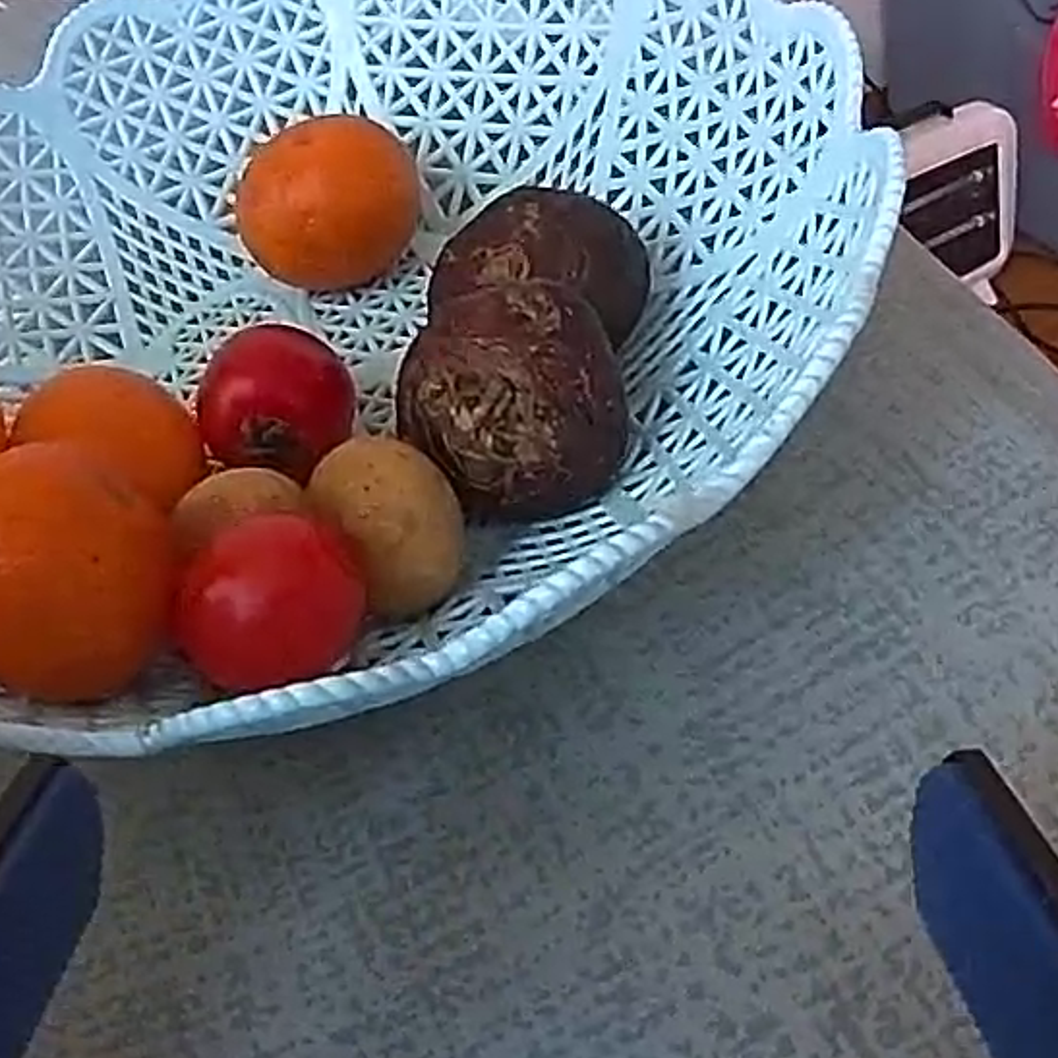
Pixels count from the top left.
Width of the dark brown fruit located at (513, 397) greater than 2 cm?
yes
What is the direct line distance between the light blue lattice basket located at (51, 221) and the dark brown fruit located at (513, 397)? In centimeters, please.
The distance separating the light blue lattice basket located at (51, 221) and the dark brown fruit located at (513, 397) is roughly 14.1 cm.
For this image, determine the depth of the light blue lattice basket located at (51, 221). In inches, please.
The distance from the camera to the light blue lattice basket located at (51, 221) is 10.3 in.
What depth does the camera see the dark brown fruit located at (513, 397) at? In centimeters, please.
The z-distance from the camera to the dark brown fruit located at (513, 397) is 18.2 cm.
